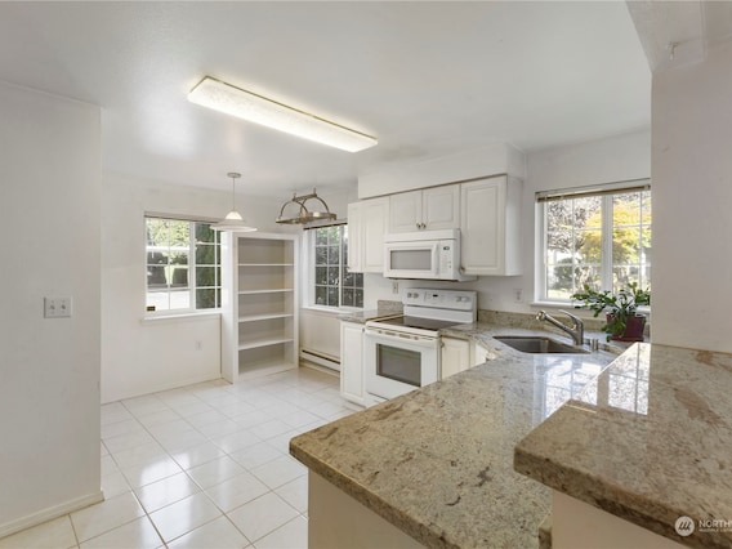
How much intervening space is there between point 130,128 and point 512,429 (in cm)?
288

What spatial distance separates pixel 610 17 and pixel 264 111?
1.67 m

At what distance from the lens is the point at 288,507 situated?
6.91 feet

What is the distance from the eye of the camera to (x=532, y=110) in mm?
2197

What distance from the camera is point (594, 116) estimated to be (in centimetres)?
229

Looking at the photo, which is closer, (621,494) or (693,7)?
(621,494)

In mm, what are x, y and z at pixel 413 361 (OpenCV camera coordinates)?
(394, 733, 3041)

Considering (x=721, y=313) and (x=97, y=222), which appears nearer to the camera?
(x=721, y=313)

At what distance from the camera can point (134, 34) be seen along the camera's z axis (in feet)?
4.79

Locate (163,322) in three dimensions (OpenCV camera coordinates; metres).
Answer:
(-2.30, 0.55, 4.03)

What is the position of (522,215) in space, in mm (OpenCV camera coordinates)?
(1308, -490, 3045)

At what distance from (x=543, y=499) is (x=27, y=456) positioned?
8.10 ft

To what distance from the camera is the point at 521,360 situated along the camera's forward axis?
1.82 metres

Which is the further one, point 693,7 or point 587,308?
point 587,308

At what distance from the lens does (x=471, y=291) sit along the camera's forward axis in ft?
10.8

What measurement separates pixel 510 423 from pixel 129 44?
82.4 inches

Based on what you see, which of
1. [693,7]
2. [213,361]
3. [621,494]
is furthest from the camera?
[213,361]

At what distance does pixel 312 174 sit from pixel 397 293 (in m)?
1.56

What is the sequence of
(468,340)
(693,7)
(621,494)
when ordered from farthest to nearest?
1. (468,340)
2. (693,7)
3. (621,494)

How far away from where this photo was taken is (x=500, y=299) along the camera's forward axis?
3.18 m

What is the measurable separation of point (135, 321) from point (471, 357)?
3.46 m

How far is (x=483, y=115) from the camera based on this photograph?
7.43 feet

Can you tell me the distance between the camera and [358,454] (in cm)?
90
